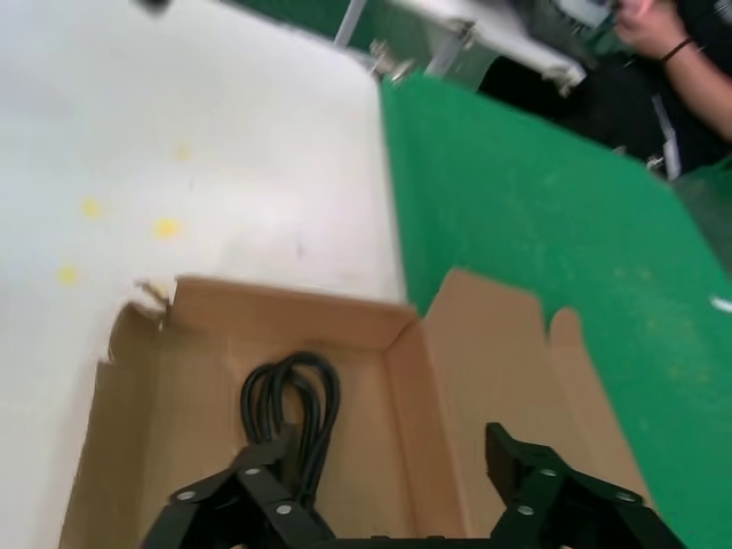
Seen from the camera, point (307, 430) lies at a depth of 293 mm.
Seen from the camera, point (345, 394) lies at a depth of 334 mm.
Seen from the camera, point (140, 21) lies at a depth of 479 mm.
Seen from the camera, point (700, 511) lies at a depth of 398 mm.
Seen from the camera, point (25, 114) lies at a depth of 356 mm.
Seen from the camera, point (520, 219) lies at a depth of 552 mm.
